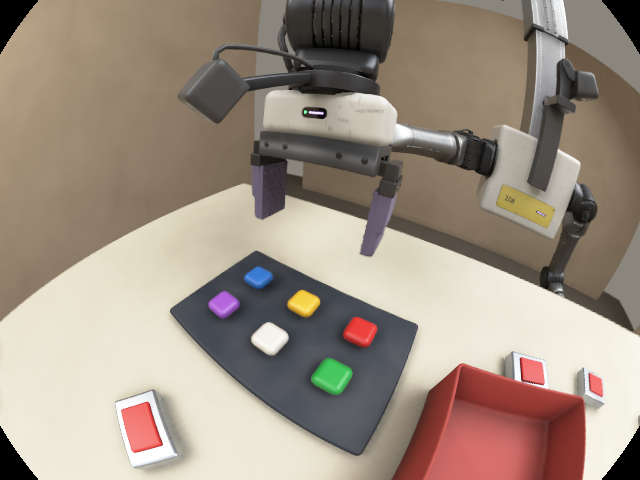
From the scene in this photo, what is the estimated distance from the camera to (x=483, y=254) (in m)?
1.68

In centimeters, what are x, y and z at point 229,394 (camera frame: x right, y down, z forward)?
(-7.2, 12.3, 13.7)

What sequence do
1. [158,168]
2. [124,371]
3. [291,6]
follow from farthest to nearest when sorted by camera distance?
[158,168] > [124,371] > [291,6]

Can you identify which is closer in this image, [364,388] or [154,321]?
[364,388]

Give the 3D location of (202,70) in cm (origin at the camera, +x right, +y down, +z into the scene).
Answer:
(-5.1, -7.4, 6.8)

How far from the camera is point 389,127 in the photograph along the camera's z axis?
5.24 inches

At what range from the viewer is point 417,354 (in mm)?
178

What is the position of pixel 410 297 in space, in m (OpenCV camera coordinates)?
(0.107, 0.068, 0.243)

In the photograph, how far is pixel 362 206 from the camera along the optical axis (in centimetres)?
231.3

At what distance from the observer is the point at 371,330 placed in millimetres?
177

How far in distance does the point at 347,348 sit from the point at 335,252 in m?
0.16

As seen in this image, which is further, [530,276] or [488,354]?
[530,276]

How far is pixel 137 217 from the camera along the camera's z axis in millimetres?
1058

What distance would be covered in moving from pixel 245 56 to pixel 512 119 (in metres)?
2.19

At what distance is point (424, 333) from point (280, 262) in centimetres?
18.5

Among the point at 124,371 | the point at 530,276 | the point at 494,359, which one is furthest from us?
the point at 530,276

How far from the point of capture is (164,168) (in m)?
1.12

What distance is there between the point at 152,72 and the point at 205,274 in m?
1.39

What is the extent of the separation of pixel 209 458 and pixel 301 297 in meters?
0.17

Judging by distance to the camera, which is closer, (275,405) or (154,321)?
(275,405)

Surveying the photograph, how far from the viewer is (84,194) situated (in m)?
0.70

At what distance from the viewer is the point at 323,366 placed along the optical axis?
0.15m

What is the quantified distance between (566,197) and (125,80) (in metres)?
1.95
